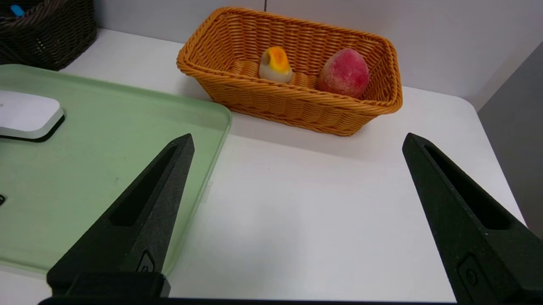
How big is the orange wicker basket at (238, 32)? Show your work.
Real size ≈ 29.2 cm
Edge pixels: (181, 49), (401, 94)
Apparent size = √((401 − 181)² + (94 − 49)²) = 225 px
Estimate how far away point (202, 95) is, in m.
0.443
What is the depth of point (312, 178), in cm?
35.8
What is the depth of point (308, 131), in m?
0.413
